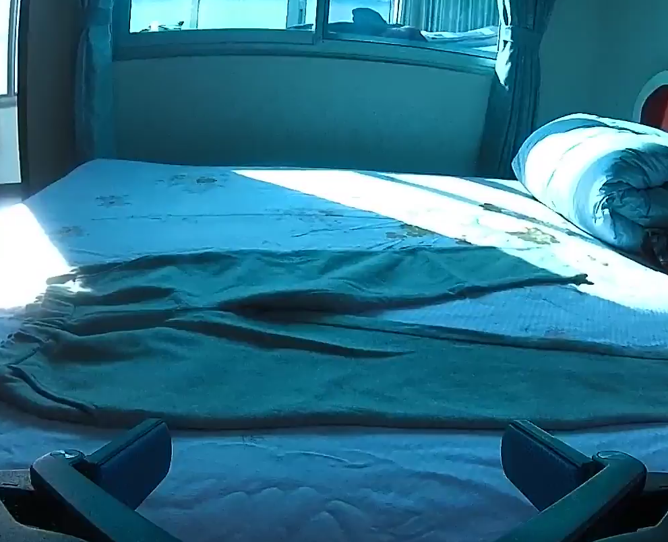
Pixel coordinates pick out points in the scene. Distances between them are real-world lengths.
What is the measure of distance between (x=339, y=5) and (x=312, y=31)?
61.5cm

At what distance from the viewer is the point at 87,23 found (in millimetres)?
1577

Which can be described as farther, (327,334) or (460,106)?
(460,106)

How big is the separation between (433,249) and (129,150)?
1461 millimetres

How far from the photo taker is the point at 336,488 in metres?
0.354

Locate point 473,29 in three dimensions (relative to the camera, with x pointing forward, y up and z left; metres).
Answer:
(2.461, 1.327, -0.752)

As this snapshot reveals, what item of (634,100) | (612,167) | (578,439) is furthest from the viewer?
(634,100)

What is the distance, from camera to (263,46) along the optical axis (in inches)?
73.09

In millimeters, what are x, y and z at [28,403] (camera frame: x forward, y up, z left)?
(400, -120, 288)

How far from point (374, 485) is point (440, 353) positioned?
224 mm

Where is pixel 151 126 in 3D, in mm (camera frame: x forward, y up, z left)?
(1844, 575, 716)

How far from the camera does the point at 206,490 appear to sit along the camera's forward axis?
1.104 feet

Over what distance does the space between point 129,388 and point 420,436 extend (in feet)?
0.892

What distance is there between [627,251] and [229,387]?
941 millimetres

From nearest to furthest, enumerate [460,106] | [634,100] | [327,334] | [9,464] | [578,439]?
[9,464]
[578,439]
[327,334]
[634,100]
[460,106]

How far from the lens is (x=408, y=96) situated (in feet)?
6.451

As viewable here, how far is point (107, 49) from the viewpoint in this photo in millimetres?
1686

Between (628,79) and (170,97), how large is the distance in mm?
1821

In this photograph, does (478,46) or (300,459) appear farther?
(478,46)

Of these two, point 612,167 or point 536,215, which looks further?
point 536,215

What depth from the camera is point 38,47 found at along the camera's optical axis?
1685 millimetres

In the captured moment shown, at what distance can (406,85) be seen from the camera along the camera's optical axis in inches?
76.91

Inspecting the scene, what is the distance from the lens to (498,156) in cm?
198.7
